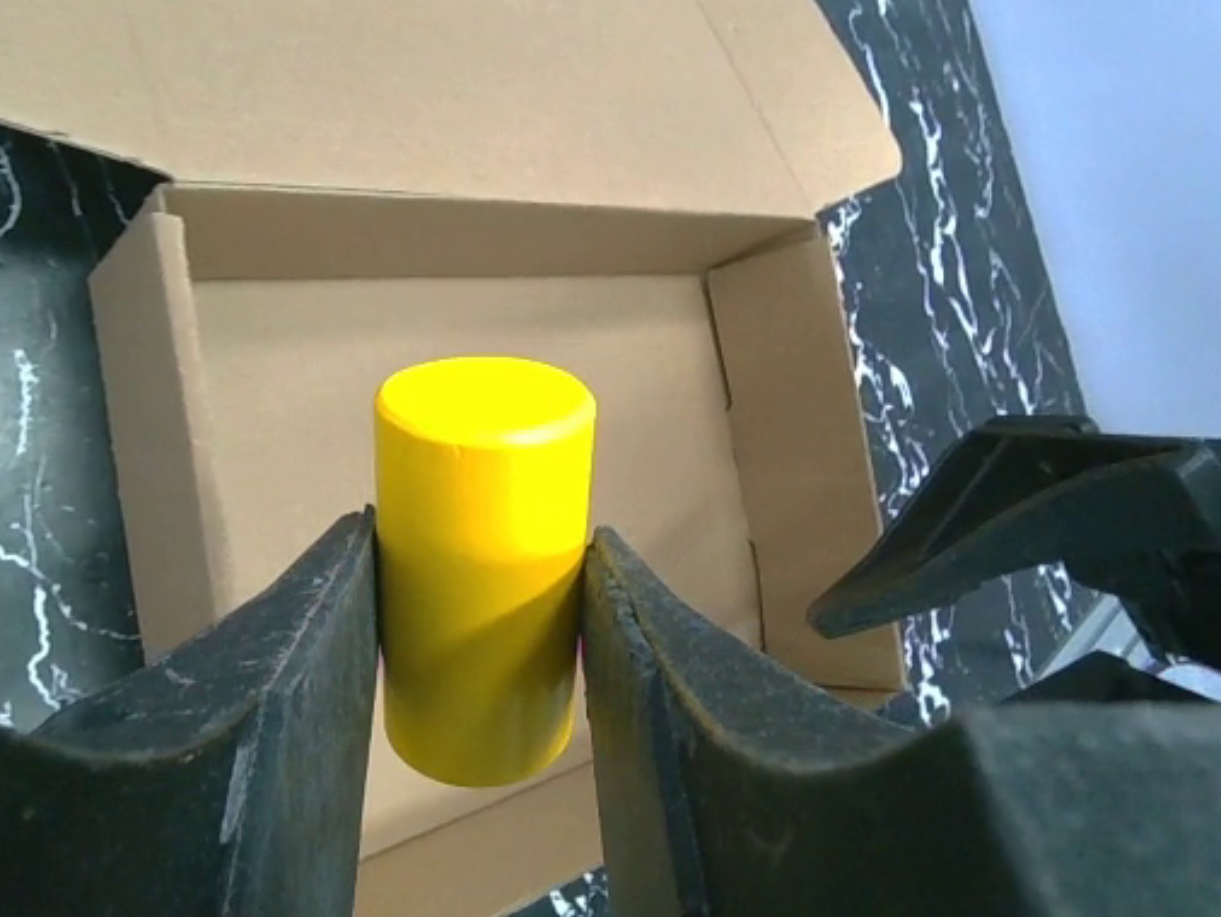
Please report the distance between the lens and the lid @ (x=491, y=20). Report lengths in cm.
about 30.8 centimeters

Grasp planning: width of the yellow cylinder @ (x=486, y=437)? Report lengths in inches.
about 1.1 inches

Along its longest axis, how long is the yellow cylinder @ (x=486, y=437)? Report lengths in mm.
about 62 millimeters

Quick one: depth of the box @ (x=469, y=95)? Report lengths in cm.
about 28.5 centimeters

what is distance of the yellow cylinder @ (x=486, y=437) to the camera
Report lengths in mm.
about 115 millimeters

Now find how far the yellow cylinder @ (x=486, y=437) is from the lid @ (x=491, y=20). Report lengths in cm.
about 23.5 centimeters

